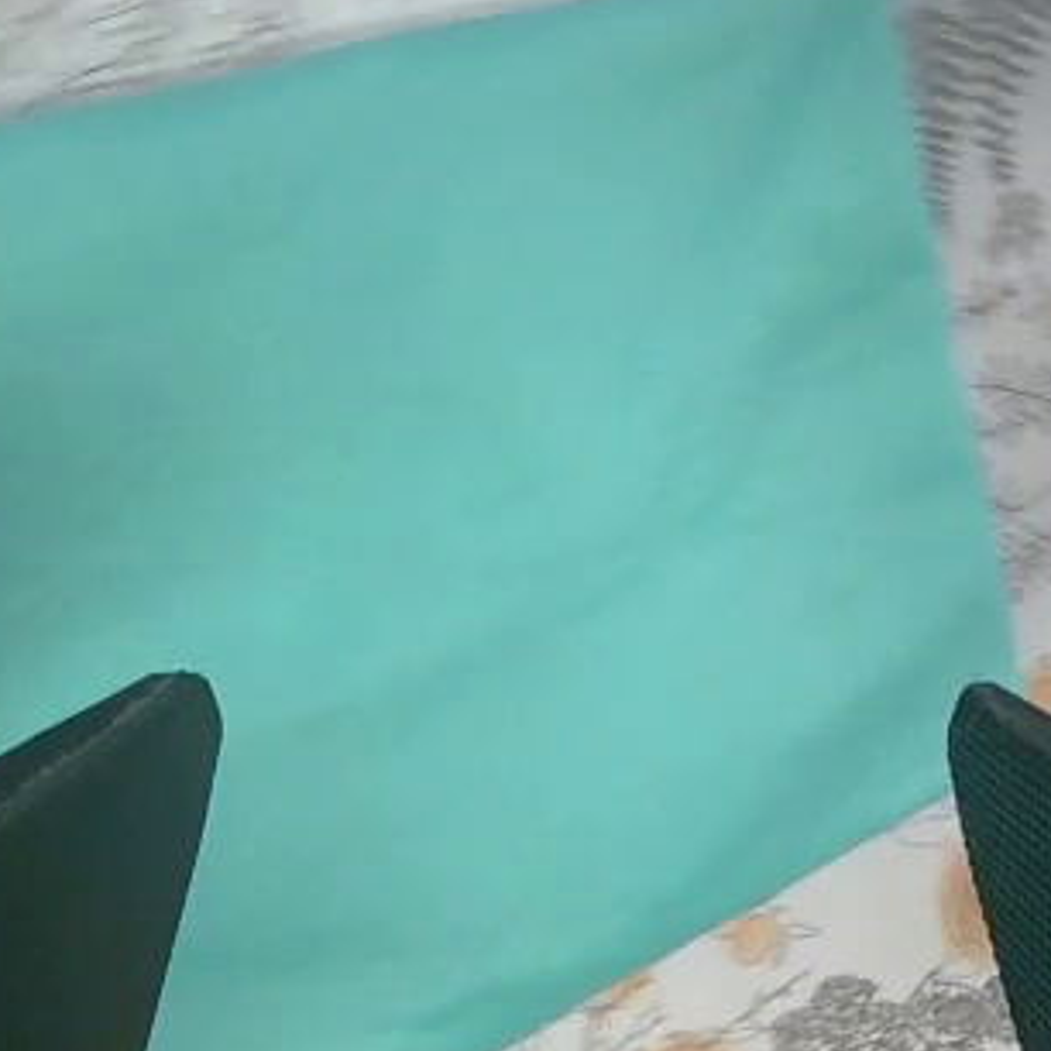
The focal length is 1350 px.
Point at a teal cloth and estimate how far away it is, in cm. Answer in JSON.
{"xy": [461, 389], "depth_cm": 28.5}
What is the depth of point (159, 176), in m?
0.255
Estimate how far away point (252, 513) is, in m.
0.271
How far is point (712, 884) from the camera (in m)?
0.328
